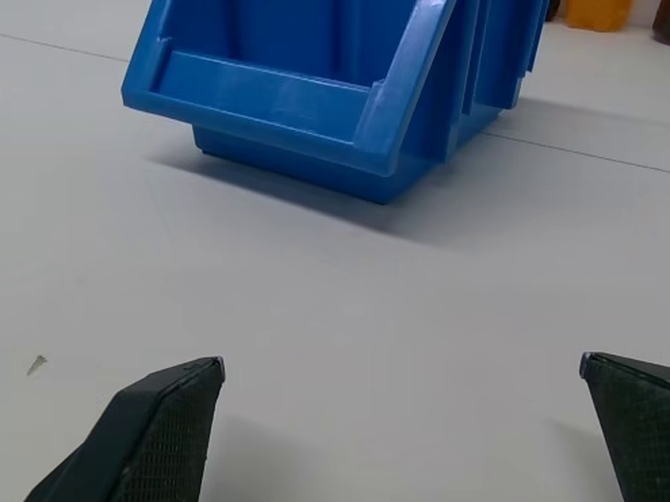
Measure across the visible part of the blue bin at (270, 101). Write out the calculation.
Real size ≈ 16.3 cm
Endpoints: (125, 101), (515, 101)
Apparent size = 515 - 125 = 390 px
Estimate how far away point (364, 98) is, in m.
0.164
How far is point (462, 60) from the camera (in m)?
0.177
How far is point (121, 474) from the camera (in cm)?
6.2
